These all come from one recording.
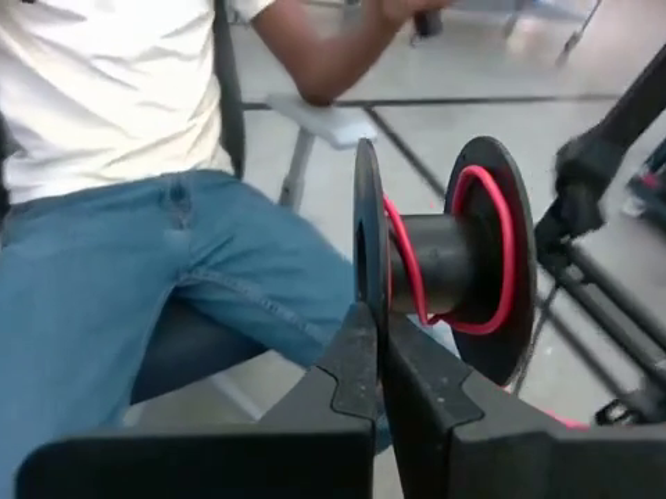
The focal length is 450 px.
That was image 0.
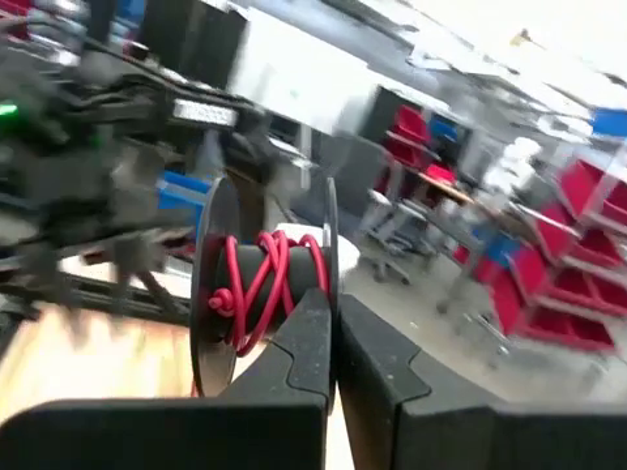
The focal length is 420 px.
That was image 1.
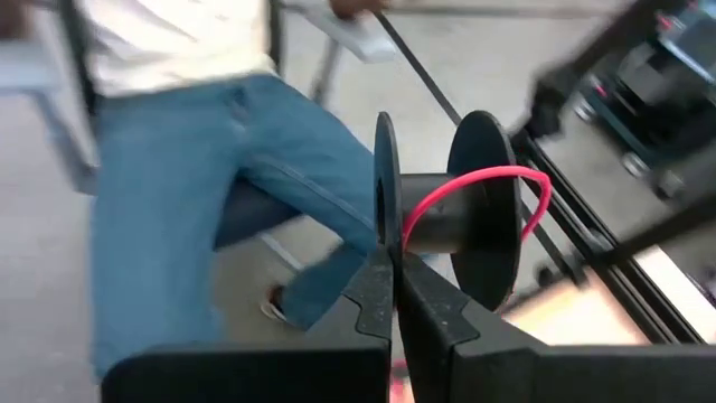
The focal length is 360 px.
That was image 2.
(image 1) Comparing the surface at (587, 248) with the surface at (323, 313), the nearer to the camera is the surface at (323, 313).
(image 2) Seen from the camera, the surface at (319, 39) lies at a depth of 194.5 cm.
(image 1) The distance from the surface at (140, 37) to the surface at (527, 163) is 359.6 cm.
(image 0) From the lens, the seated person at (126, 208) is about 64.5 cm away.
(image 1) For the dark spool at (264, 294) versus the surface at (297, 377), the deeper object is the dark spool at (264, 294).
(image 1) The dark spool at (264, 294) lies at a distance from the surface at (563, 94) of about 567.4 cm.
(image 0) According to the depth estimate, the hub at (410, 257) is 11.9 cm from the camera.
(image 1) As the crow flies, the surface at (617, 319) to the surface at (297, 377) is 407.0 cm.
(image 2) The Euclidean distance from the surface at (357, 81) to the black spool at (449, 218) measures 184.7 cm.
